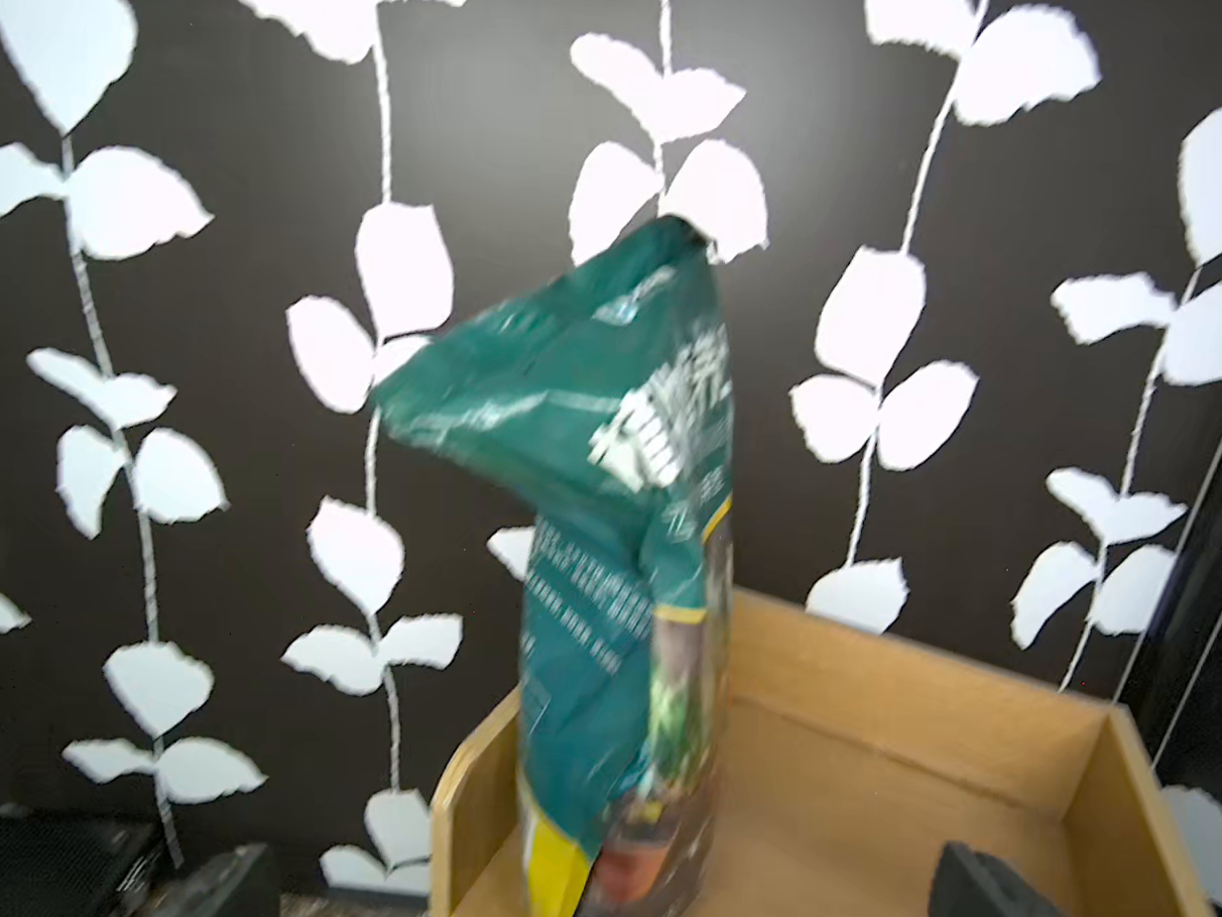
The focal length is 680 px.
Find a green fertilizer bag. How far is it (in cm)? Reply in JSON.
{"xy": [574, 392], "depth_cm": 22.7}
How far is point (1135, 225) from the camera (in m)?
0.483
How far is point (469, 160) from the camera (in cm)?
48.6
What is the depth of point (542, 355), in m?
0.240
